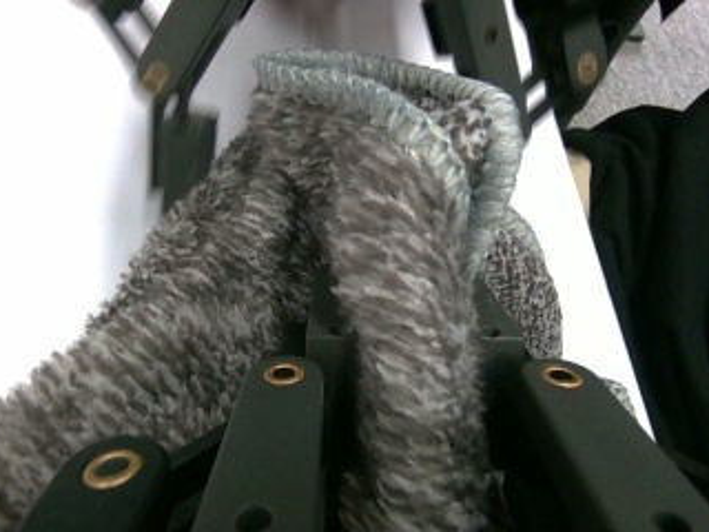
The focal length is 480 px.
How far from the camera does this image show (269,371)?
0.073m

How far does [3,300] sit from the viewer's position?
13.7 centimetres

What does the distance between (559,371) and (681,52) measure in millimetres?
1434

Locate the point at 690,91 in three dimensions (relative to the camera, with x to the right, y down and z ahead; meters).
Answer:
(0.785, -0.407, 1.122)

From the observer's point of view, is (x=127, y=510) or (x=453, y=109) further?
(x=453, y=109)

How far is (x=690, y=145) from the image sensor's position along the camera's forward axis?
0.292 meters

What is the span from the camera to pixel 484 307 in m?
0.090

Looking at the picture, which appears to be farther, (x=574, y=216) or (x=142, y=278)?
(x=574, y=216)

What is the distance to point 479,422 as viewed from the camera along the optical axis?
0.250 ft

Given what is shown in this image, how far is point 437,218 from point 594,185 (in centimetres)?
26.7

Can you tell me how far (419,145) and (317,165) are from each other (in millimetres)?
24

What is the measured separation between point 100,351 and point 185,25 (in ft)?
0.240

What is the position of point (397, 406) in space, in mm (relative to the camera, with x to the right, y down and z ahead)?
(7, 21, 73)

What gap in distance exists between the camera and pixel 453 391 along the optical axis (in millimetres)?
73

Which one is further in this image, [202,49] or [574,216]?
[574,216]

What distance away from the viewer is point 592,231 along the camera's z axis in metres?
0.284

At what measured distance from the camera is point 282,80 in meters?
0.094

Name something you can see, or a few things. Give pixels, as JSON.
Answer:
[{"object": "grey cloth", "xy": [324, 253]}]
